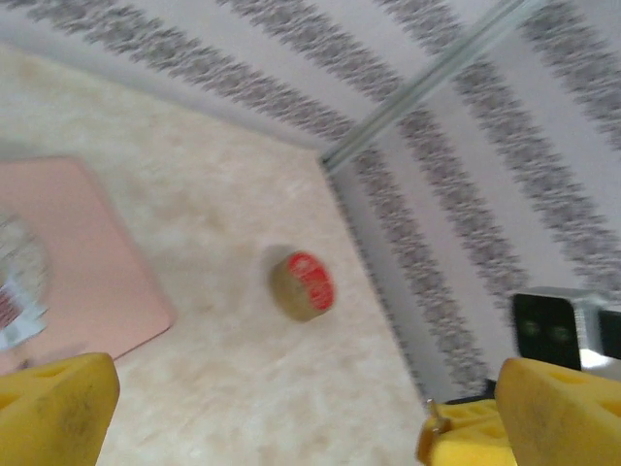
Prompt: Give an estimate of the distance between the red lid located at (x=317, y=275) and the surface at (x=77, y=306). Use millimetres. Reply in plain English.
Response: Somewhere around 353 millimetres.

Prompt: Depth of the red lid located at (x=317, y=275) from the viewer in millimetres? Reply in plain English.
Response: That's 574 millimetres.

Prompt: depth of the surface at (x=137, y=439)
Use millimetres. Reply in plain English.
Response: Somewhere near 334 millimetres.

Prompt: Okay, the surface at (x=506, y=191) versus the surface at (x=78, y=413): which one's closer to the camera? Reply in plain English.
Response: The surface at (x=78, y=413), I think.

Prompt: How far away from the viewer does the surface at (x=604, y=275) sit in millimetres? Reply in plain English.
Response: Its depth is about 569 millimetres.

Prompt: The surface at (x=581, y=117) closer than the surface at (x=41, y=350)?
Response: no

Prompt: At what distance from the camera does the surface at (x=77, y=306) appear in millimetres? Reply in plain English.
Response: Maybe 274 millimetres.

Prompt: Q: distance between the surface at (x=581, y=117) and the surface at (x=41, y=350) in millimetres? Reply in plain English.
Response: It comes to 758 millimetres.

